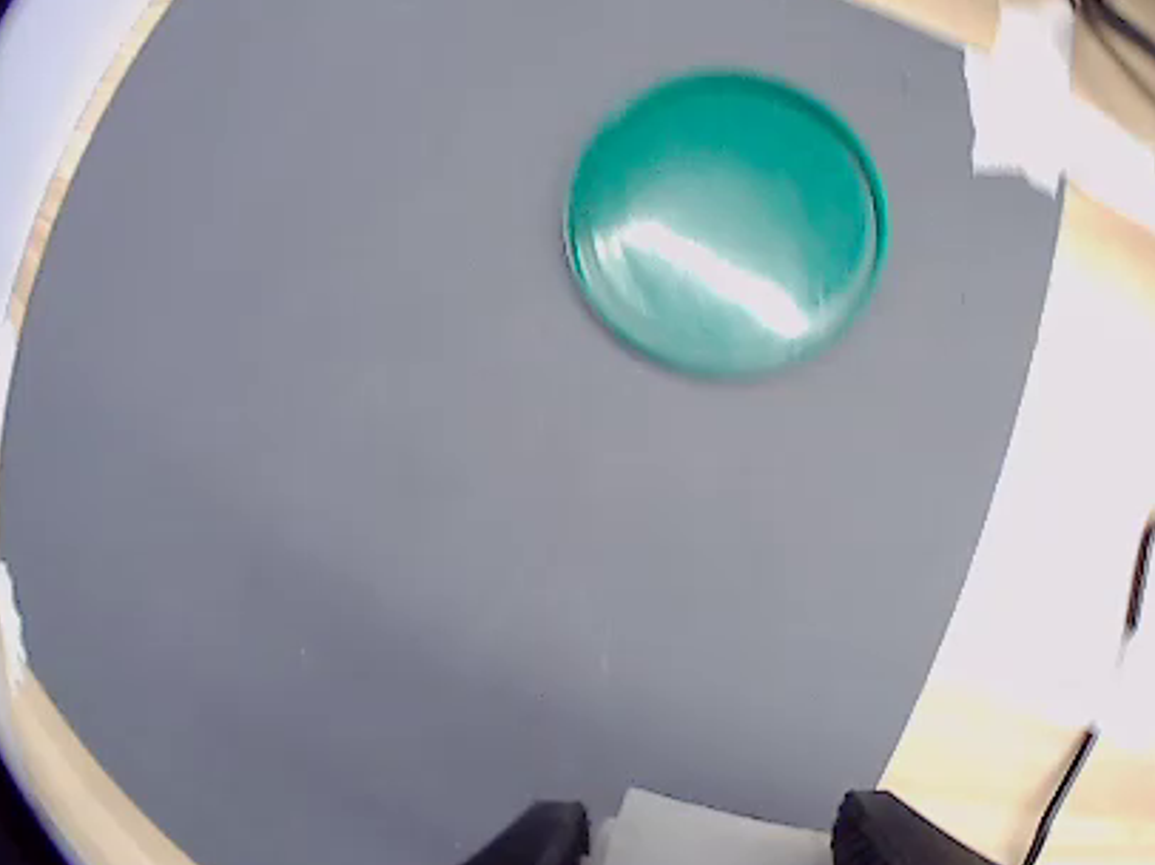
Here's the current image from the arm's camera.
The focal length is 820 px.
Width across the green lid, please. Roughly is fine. 9 centimetres
